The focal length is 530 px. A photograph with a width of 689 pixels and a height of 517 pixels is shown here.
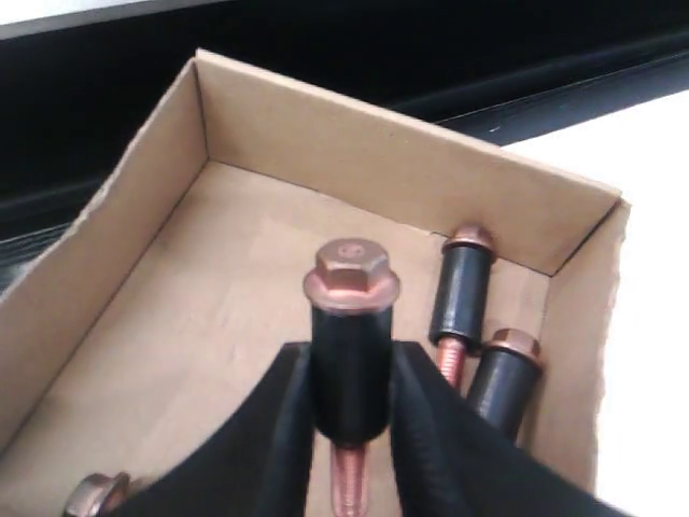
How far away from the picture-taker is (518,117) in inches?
9.89

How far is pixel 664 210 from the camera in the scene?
22.8 cm

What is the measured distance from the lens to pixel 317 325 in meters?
0.105

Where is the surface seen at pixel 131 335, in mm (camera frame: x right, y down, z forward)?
(-69, 32, 174)

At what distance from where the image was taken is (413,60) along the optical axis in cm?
22.7

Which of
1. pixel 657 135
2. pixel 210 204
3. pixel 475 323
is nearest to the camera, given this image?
pixel 475 323

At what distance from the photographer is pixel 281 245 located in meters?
0.197

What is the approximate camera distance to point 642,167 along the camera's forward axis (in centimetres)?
24.0

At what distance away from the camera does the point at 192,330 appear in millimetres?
177

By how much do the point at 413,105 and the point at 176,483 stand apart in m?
0.200

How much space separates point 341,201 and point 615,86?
162mm

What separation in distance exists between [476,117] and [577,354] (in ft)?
0.424

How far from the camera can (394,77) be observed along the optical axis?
0.751 feet

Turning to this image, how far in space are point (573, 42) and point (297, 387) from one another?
22.7 centimetres

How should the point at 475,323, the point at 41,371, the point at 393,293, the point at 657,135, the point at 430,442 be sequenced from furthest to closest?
the point at 657,135, the point at 475,323, the point at 41,371, the point at 393,293, the point at 430,442

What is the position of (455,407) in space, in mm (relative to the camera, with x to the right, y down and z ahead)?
(18, 28, 87)

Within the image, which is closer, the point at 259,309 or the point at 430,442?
the point at 430,442

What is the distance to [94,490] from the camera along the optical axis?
5.76 inches

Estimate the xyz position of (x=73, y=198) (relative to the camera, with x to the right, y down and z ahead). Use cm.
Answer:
(-9.8, -1.3, 19.4)

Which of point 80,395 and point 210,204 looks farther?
point 210,204

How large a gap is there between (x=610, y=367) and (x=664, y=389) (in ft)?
0.063

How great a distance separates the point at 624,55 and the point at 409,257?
172 millimetres

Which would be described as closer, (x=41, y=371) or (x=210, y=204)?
(x=41, y=371)
